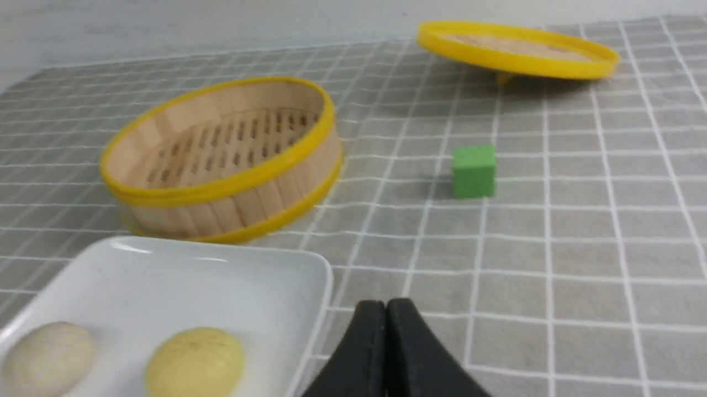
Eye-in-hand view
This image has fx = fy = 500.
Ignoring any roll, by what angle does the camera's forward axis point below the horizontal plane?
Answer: around 35°
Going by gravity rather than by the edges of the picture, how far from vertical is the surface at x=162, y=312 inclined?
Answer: around 89°
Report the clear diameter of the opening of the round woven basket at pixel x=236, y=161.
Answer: around 21.6cm
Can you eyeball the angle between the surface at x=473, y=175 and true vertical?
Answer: around 1°
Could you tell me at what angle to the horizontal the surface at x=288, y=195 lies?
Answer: around 88°
